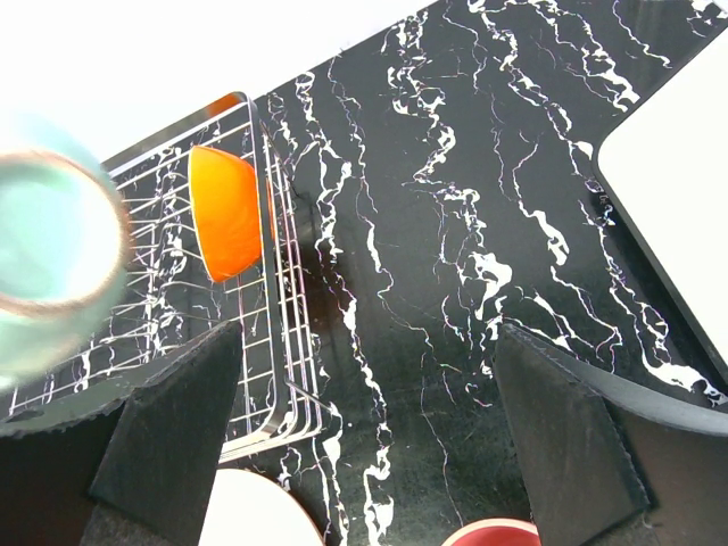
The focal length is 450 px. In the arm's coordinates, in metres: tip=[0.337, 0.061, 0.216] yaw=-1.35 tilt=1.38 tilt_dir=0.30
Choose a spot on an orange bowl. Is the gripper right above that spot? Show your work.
Orange bowl: pixel (225, 211)
Where the gripper would land: (482, 429)
Error right in the picture: about -0.151 m
Error up in the picture: about 0.154 m
Picture right, in the arm's axes = (cos(yaw), sin(yaw)) = (cos(-1.35), sin(-1.35)) = (0.219, -0.976)
Picture up, in the arm's axes = (-sin(yaw), cos(yaw)) = (0.976, 0.219)
Move = error right * picture right + error up * picture up = -0.151 * (0.219, -0.976) + 0.154 * (0.976, 0.219) = (0.117, 0.181) m
Target = tip + move = (0.337, 0.061) + (0.117, 0.181) = (0.454, 0.242) m
Length of the move = sqrt(0.117^2 + 0.181^2) = 0.216 m
Lined up (within 0.02 m)? 0.216 >= 0.02, so no
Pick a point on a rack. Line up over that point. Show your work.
Rack: pixel (255, 341)
Where the gripper would land: (482, 429)
Error right in the picture: about -0.197 m
Error up in the picture: about 0.092 m
Picture right, in the arm's axes = (cos(yaw), sin(yaw)) = (cos(-1.35), sin(-1.35)) = (0.219, -0.976)
Picture up, in the arm's axes = (-sin(yaw), cos(yaw)) = (0.976, 0.219)
Move = error right * picture right + error up * picture up = -0.197 * (0.219, -0.976) + 0.092 * (0.976, 0.219) = (0.047, 0.212) m
Target = tip + move = (0.337, 0.061) + (0.047, 0.212) = (0.384, 0.273) m
Length of the move = sqrt(0.047^2 + 0.212^2) = 0.217 m
Lined up before the move (within 0.02 m)? 0.217 >= 0.02, so no
